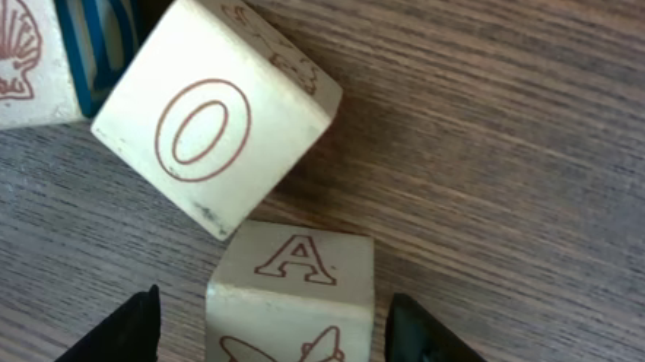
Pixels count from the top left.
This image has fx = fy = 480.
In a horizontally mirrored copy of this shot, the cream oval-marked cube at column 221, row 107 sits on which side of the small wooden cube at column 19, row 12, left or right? Left.
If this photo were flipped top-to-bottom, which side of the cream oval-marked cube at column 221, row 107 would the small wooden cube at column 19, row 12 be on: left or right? Left.
